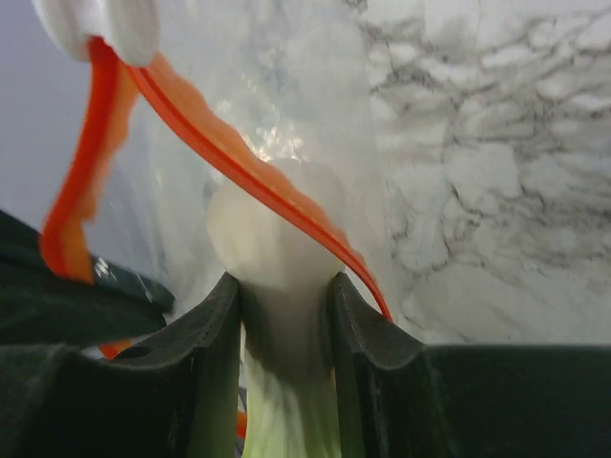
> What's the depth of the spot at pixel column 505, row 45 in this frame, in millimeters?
approximately 190 mm
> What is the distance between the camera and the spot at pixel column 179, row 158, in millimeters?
approximately 501 mm
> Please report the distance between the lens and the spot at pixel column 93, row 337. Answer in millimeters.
approximately 122 mm
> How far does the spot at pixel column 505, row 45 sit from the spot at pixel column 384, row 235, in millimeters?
approximately 136 mm
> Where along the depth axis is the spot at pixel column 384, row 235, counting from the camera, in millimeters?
approximately 271 mm
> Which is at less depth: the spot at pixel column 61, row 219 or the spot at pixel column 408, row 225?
the spot at pixel column 61, row 219
